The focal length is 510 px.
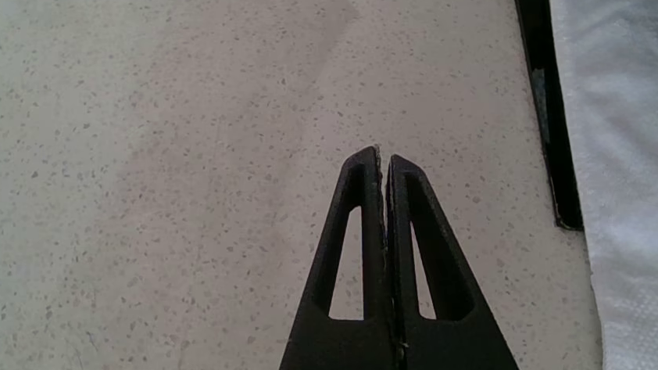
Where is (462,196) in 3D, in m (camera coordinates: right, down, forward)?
(0.081, 0.007, 0.309)

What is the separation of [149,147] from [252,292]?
123 mm

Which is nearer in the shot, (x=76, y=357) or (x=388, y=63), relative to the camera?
(x=76, y=357)

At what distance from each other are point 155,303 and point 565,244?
0.775 feet

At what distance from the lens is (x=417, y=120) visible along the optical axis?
1.109 ft

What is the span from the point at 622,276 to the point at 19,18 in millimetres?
464

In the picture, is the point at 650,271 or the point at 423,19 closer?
the point at 650,271

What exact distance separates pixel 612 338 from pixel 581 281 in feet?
0.11

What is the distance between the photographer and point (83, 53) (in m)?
0.38

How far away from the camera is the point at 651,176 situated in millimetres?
315

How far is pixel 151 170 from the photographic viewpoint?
32.2cm

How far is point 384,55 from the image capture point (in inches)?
14.45

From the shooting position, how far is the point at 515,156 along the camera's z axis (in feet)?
1.06

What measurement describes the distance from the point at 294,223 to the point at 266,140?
0.06 m

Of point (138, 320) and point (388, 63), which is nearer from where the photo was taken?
point (138, 320)

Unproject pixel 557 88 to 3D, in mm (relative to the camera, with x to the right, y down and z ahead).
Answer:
(158, -67, 350)

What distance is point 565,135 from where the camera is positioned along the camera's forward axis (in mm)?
331

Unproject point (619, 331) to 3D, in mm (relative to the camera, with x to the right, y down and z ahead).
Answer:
(160, 80, 276)

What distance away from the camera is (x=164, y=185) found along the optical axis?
1.038 ft

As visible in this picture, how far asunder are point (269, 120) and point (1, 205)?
0.17 m

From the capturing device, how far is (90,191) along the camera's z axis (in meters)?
0.32
